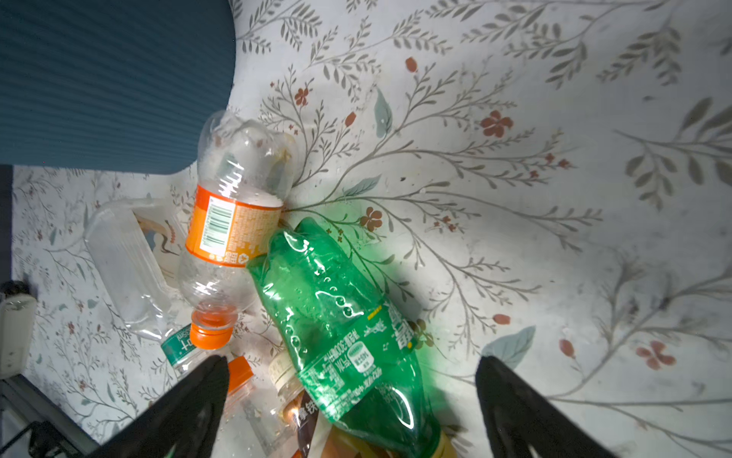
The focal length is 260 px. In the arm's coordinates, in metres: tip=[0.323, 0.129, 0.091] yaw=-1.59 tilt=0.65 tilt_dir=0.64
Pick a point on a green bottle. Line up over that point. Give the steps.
Green bottle: at (347, 334)
Spot straight below the gripper: (391, 323)
Offset right in the picture ≈ -0.023 m
Offset up in the picture ≈ -0.006 m
Picture right, in the arm's axes = (cos(yaw), sin(yaw)) = (cos(-1.59), sin(-1.59)) = (-0.019, -1.000)
Picture up, in the arm's axes = (-sin(yaw), cos(yaw)) = (1.000, -0.019)
Move = offset right · picture right + offset up · picture up = -0.023 · (-0.019, -1.000) + (-0.006) · (1.000, -0.019) = (-0.006, 0.023) m
Goal = tip + move = (0.323, 0.129) + (-0.006, 0.023) = (0.317, 0.152) m
Distance to move = √((-0.006)² + 0.023²) = 0.024 m
Lined up before the move (within 0.02 m)? 0.024 ≥ 0.02, so no
